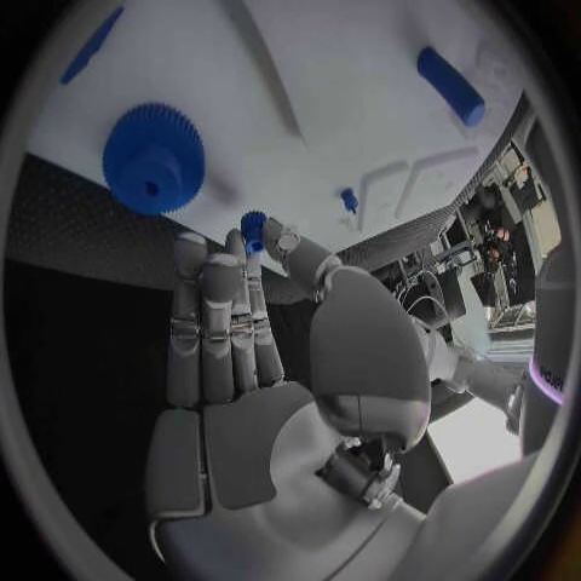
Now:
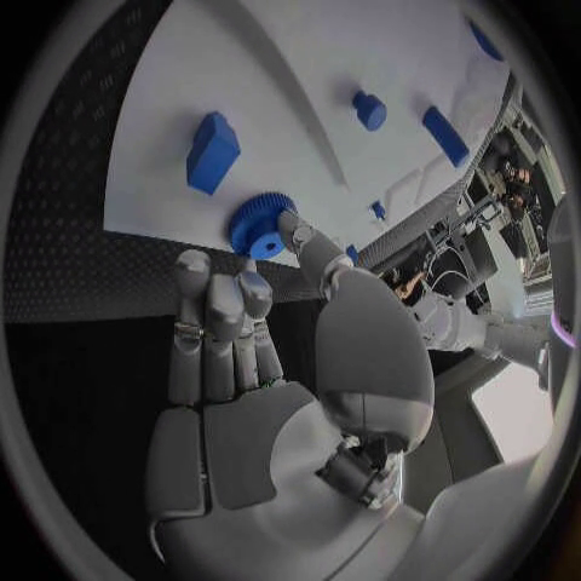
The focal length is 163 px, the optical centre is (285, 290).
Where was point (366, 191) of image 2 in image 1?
[334, 165]
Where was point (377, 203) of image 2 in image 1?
[349, 192]
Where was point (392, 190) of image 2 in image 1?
[371, 179]
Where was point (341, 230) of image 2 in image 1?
[300, 217]
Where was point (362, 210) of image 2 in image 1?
[329, 194]
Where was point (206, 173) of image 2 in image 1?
moved
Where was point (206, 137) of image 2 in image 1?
moved
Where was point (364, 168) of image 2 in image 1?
[332, 117]
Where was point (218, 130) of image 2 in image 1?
moved
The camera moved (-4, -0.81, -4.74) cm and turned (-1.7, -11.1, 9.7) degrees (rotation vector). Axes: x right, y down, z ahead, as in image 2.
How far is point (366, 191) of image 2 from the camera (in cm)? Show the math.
Same point in image 1: (334, 165)
Lens distortion: too large to triangulate
Depth by eye ≈ 15.4 cm
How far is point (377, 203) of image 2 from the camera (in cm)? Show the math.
Same point in image 1: (349, 192)
Lens distortion: too large to triangulate
Depth by eye ≈ 17.8 cm
